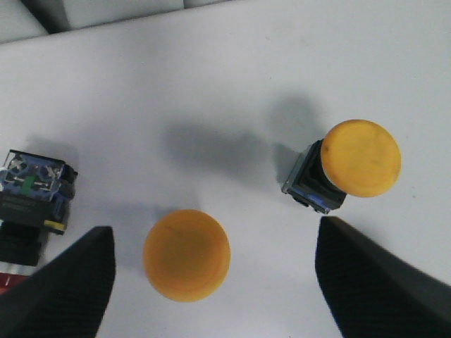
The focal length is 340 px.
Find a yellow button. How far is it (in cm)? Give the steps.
Pixel: (361, 154)
Opposite edges: (320, 158), (400, 158)
Size in the image = 400 - 320 = 80 px
True size: about 4.0 cm
Distance = focal length * true size / size in the image = 340 * 4.0 / 80 = 17.0 cm
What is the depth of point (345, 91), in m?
0.265
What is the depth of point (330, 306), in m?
0.100
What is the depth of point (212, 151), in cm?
24.6
